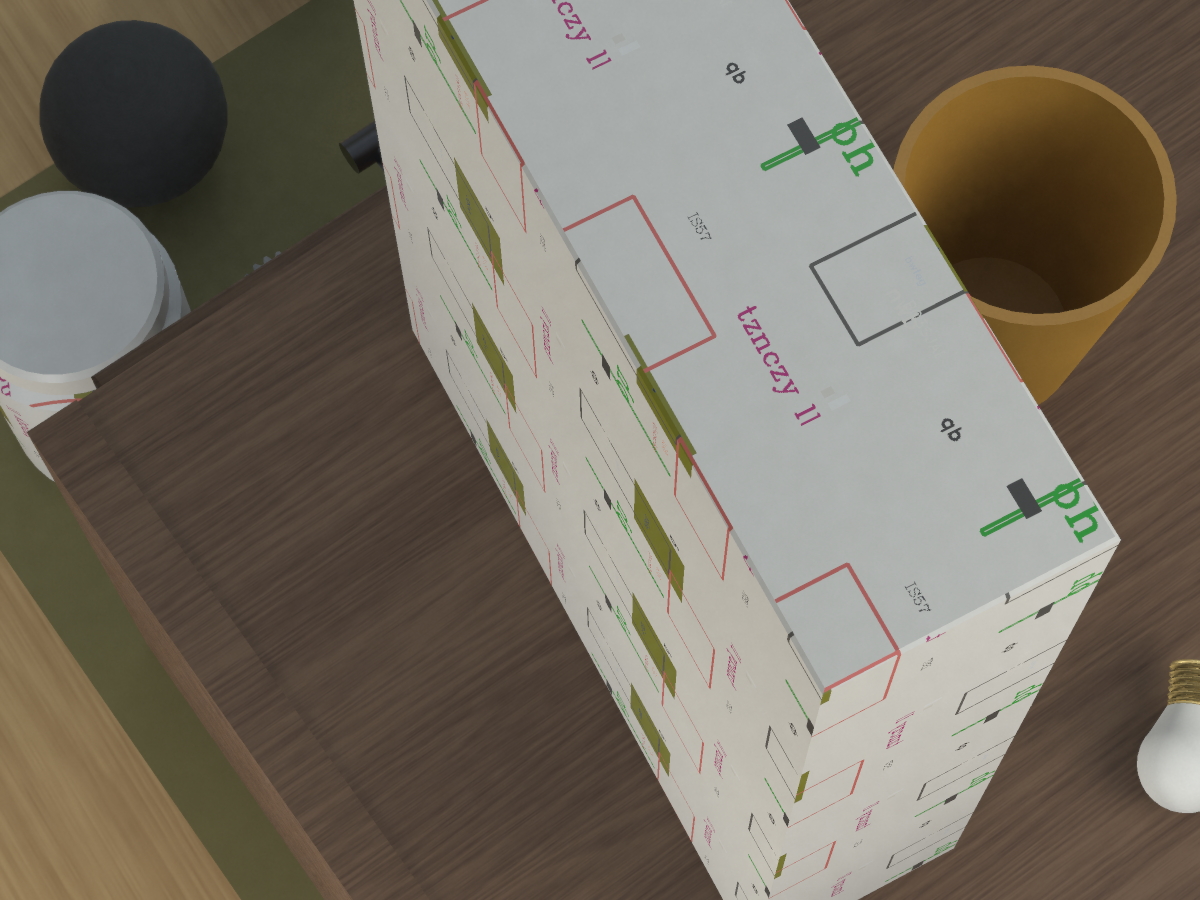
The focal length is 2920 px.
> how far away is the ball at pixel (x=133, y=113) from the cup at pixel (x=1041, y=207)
Around 35.6 cm
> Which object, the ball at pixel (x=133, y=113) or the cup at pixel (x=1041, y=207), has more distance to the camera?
The ball
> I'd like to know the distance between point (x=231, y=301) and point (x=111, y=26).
Around 24.0 cm
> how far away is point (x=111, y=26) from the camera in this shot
Around 101.1 cm
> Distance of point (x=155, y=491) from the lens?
Around 78.8 cm
